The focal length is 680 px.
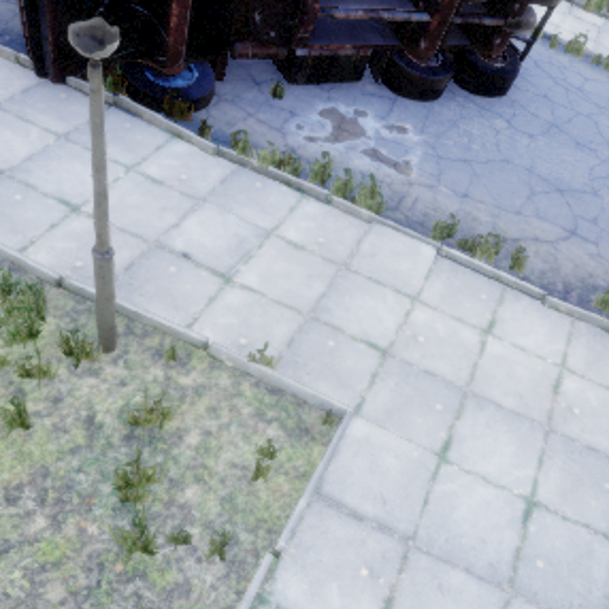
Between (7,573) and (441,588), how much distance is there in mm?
3472

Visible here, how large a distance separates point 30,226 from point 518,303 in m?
5.89

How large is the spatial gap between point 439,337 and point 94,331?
376cm

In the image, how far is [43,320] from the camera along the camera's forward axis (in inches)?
287

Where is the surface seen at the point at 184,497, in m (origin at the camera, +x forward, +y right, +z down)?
(6.26, -0.99, 1.68)

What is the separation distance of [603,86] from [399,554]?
39.0ft

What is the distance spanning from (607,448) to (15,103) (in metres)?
8.68

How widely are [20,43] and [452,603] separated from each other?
966 centimetres

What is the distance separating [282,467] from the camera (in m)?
6.58

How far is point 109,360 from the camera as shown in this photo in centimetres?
713

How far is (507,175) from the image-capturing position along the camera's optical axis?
422 inches

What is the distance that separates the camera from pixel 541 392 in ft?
25.2

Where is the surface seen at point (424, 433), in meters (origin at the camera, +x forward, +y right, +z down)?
(7.06, 1.30, 1.35)

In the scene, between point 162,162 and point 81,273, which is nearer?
point 81,273

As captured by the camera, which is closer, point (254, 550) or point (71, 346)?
point (254, 550)

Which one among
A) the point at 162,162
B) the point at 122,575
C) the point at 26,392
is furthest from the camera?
the point at 162,162

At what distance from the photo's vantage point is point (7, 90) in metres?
9.87

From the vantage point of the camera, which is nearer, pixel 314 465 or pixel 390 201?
pixel 314 465

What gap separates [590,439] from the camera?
288 inches

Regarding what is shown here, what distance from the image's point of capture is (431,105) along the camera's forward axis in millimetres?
11814

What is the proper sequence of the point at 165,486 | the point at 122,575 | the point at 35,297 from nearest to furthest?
1. the point at 122,575
2. the point at 165,486
3. the point at 35,297

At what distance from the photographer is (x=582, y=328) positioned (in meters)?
8.53

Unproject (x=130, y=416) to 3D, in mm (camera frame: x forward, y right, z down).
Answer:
(6498, -1488, 998)
